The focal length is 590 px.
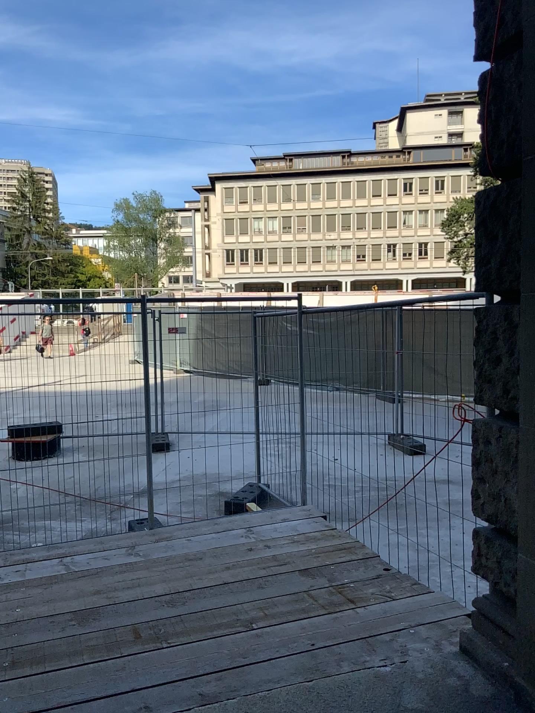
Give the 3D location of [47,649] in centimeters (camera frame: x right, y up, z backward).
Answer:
(-105, -145, -285)

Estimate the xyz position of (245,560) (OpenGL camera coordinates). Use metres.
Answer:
(-0.14, -1.37, -3.84)

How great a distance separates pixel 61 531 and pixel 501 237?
3.55 m

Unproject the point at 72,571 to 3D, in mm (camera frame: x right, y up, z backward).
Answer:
(-1215, -1394, -3713)

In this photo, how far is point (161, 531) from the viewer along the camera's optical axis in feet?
14.4

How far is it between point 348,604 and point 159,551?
1392 mm

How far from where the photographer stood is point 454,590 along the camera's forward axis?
4.23m

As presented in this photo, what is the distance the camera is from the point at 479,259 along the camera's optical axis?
263 cm

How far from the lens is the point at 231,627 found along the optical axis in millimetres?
3031

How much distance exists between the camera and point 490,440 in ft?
8.51

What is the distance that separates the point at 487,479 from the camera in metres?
2.61

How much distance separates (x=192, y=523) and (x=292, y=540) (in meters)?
0.90

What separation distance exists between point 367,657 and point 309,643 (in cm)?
29

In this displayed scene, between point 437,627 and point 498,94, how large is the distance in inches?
99.9

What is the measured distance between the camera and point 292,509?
16.3 feet

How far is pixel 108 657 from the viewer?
2773 millimetres

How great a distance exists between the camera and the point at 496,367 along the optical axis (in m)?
2.61
